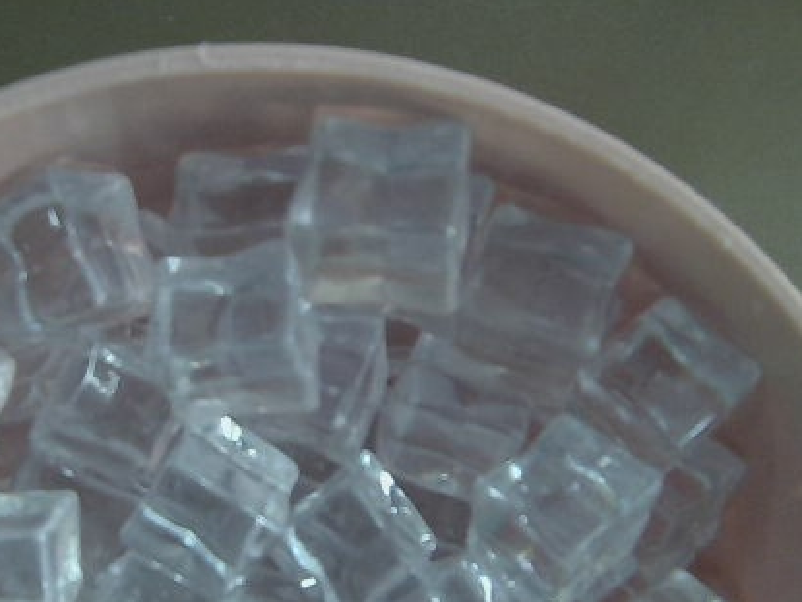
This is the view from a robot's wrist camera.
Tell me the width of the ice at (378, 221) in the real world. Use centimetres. 2.6 centimetres
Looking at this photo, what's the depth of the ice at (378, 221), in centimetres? 13.1 centimetres
